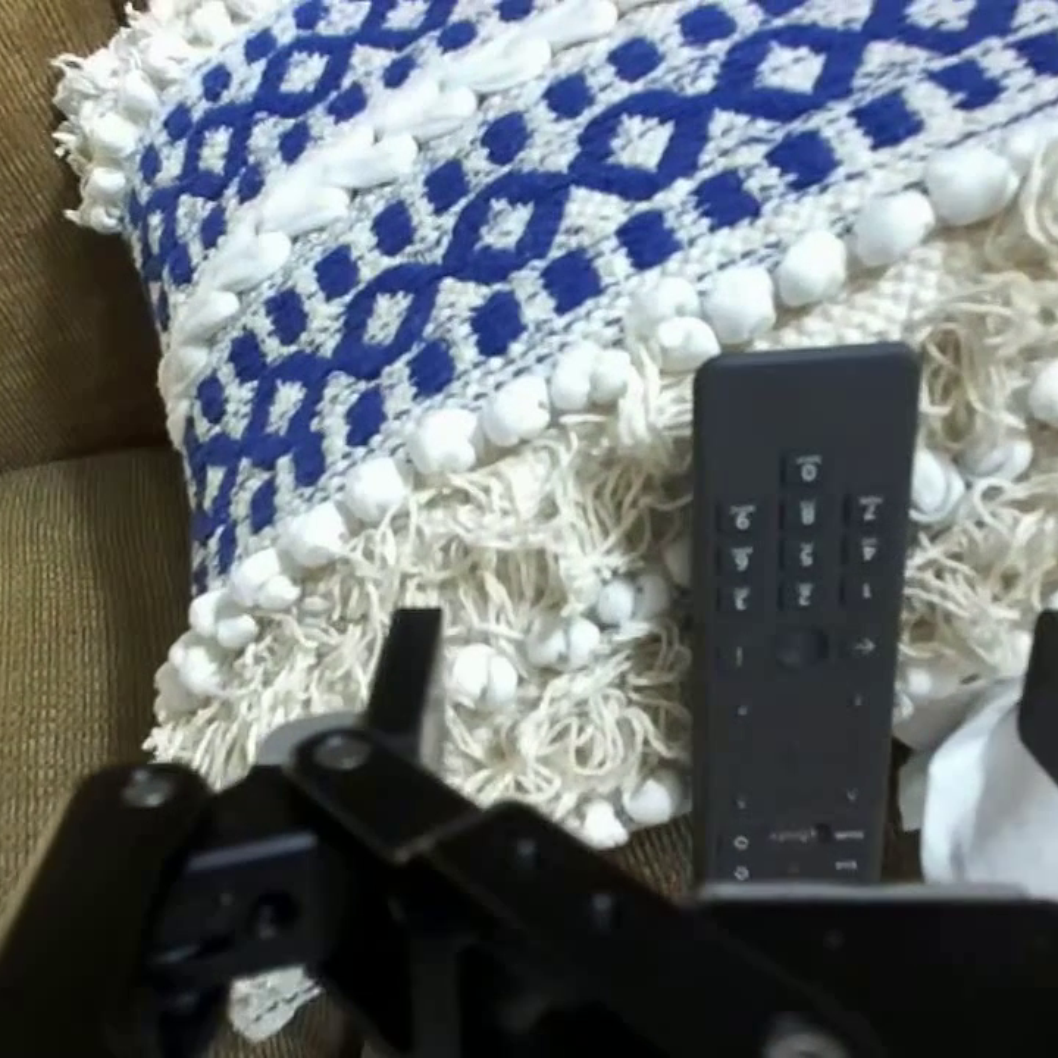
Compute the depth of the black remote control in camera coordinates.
0.217 m
